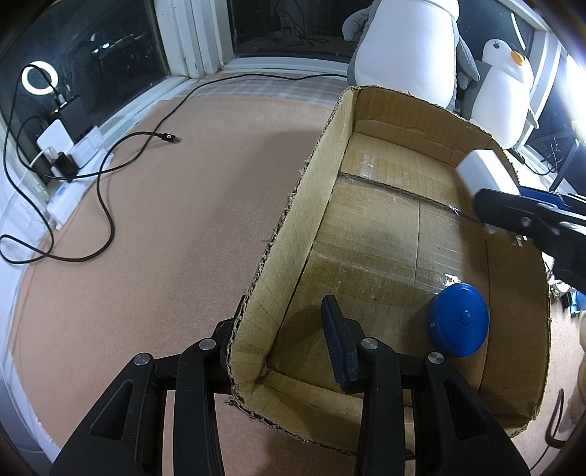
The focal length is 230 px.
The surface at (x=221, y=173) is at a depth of 19.6 cm.
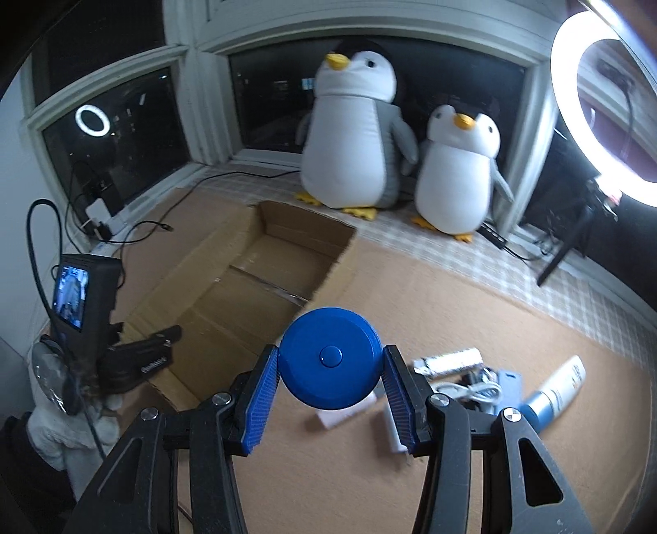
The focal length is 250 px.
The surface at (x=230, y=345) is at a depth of 25.8 cm.
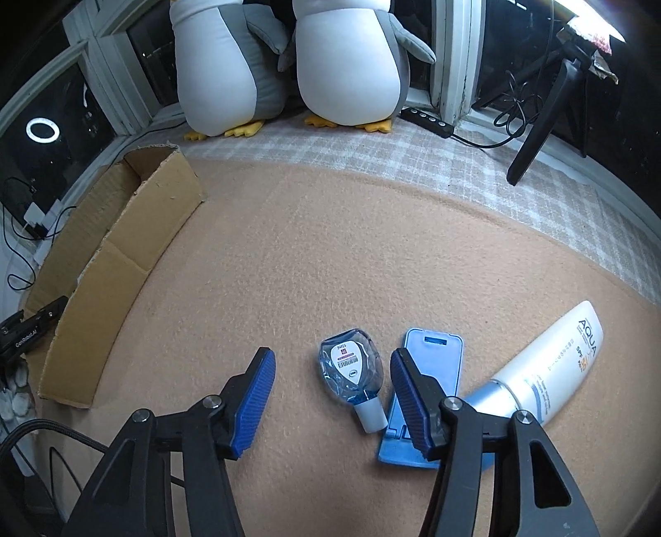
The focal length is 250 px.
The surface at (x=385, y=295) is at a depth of 15.5 cm.
